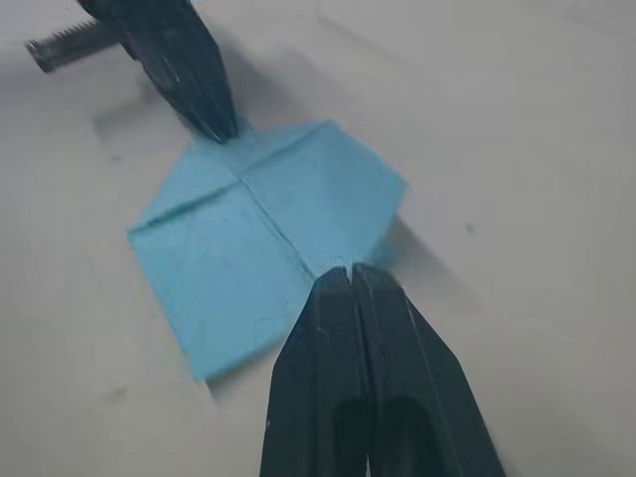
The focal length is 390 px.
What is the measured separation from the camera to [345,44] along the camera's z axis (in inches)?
9.36

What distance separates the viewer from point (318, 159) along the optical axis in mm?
164

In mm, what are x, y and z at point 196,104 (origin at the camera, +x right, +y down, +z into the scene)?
(-56, -60, 178)

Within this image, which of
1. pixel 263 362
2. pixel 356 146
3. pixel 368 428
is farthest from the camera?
pixel 356 146

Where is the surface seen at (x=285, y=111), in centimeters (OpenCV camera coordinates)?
(-1.6, -6.3, 19.8)

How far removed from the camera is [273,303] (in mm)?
125

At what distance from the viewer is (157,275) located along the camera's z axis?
14.0 cm

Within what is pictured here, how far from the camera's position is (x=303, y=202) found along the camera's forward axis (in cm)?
14.8

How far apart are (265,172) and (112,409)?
10.1cm

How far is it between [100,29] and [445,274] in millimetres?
201

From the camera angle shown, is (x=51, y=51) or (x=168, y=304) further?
(x=51, y=51)

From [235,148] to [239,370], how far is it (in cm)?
10.5

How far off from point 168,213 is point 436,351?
12.5cm

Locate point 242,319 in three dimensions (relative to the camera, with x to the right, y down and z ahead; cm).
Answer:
(-2.4, 2.7, 12.4)

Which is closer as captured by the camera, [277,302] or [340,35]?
[277,302]

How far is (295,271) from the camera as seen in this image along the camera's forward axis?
130mm

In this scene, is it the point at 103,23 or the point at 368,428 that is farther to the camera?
the point at 103,23

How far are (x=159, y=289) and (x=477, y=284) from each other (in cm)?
11.0

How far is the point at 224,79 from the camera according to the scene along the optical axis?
0.611 ft

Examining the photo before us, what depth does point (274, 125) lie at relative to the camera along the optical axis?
19.0 centimetres

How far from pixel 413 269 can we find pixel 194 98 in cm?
12.4

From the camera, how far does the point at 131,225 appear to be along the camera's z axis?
158mm

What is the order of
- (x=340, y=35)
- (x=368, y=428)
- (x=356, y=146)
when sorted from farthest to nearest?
(x=340, y=35), (x=356, y=146), (x=368, y=428)
